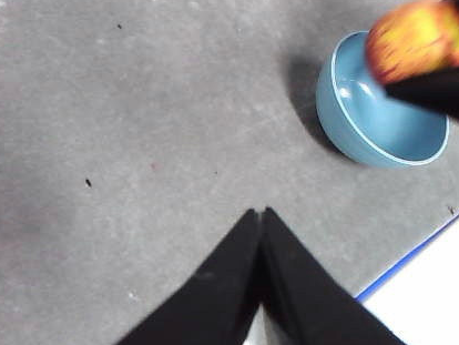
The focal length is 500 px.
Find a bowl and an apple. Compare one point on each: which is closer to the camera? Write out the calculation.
Bowl: at (383, 115), depth ≈ 46.4 cm
Apple: at (417, 42), depth ≈ 32.6 cm
Comparison: 32.6 < 46.4
Closer to the camera: apple
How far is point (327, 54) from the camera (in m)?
0.482
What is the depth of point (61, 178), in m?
0.310
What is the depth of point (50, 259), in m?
0.287
